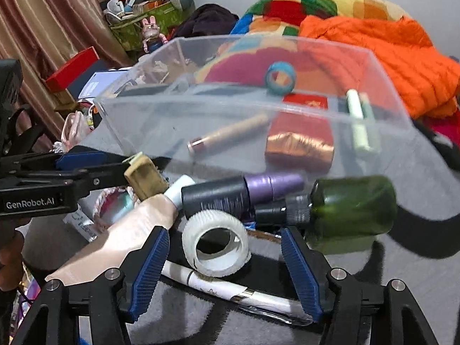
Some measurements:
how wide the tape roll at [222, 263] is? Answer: 3.7 centimeters
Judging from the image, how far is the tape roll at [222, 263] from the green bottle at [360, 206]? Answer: 8.8 centimeters
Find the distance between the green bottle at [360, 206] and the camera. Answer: 10.8 centimeters
